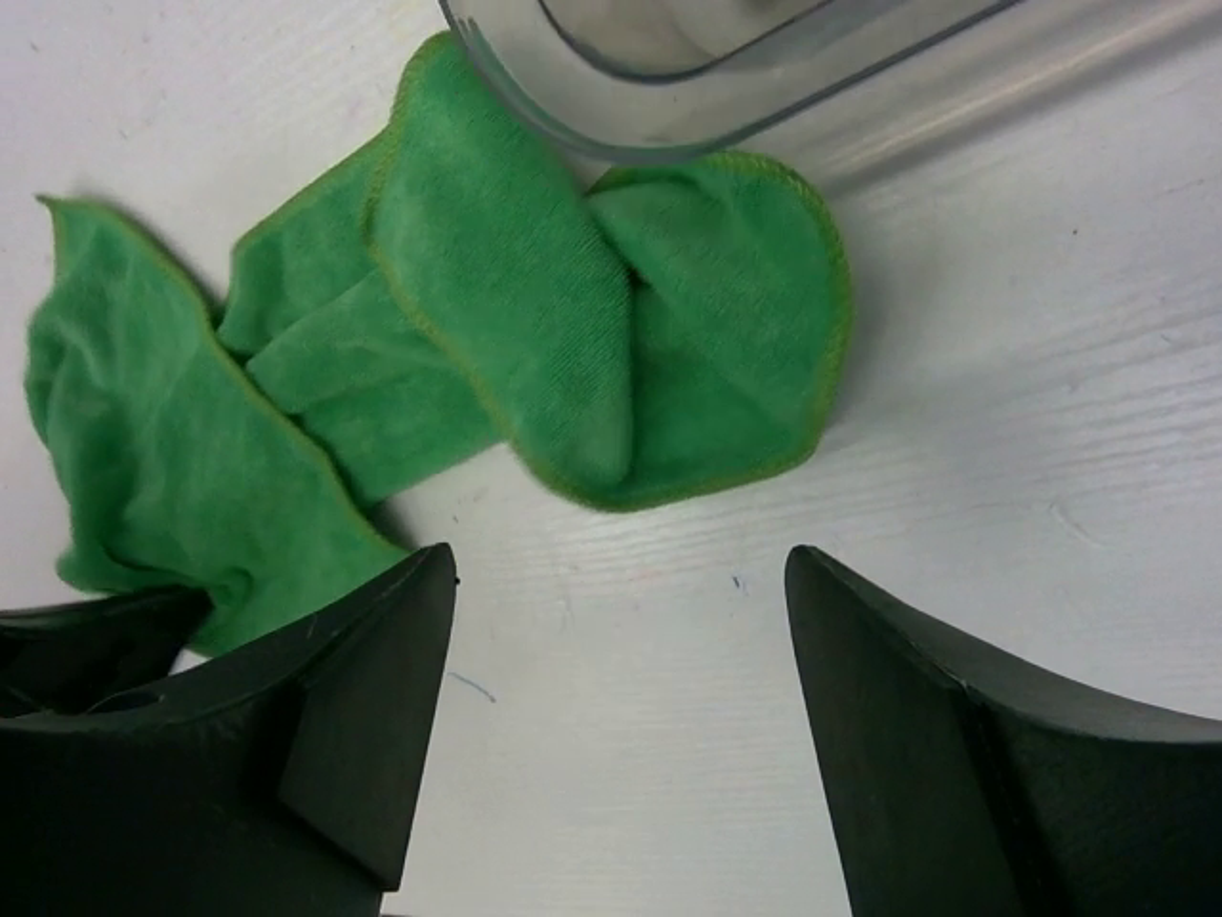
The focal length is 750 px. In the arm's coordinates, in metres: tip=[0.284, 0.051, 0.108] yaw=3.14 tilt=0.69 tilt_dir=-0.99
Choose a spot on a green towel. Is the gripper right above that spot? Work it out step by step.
Green towel: pixel (443, 304)
Spot straight below the gripper: (734, 456)
Gap right in the image: about -0.080 m
Gap up in the image: about 0.042 m
Image right, in the arm's axes = (cos(yaw), sin(yaw)) = (cos(3.14), sin(3.14)) = (-1.000, 0.002)
Image up, in the arm's axes = (-sin(yaw), cos(yaw)) = (-0.002, -1.000)
Move = gap right * image right + gap up * image up = -0.080 * (-1.000, 0.002) + 0.042 * (-0.002, -1.000) = (0.080, -0.042) m
Target = tip + move = (0.284, 0.051) + (0.080, -0.042) = (0.364, 0.009) m
Distance to move = sqrt(0.080^2 + (-0.042)^2) = 0.090 m
Lined up (within 0.02 m)? 0.090 >= 0.02, so no
